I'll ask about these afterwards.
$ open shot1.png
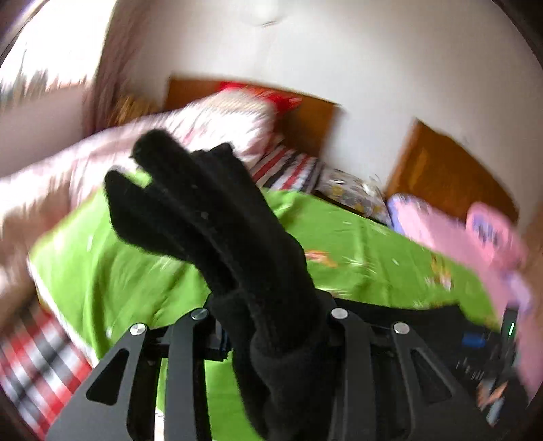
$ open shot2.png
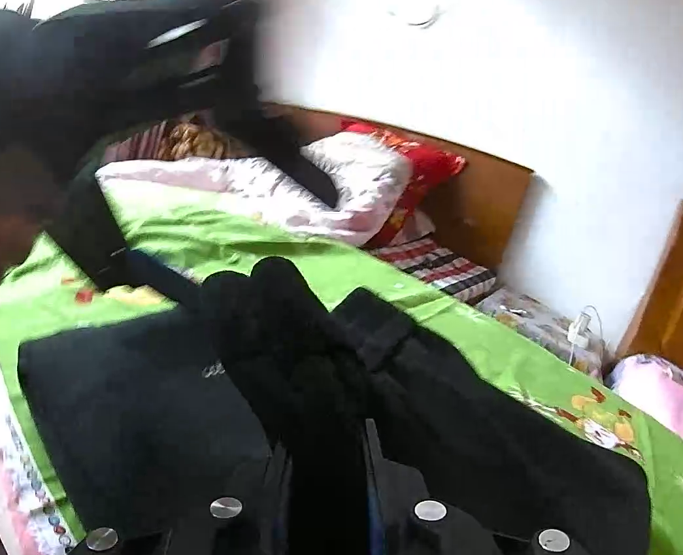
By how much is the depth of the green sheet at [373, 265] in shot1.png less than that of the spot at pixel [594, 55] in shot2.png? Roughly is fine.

84 cm.

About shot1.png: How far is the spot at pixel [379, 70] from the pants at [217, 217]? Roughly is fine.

Approximately 169 cm.

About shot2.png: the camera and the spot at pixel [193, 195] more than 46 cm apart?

Yep.

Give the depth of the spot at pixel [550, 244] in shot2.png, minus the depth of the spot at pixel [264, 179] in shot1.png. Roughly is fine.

43 cm.

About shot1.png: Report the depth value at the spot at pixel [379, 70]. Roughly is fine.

Approximately 106 cm.

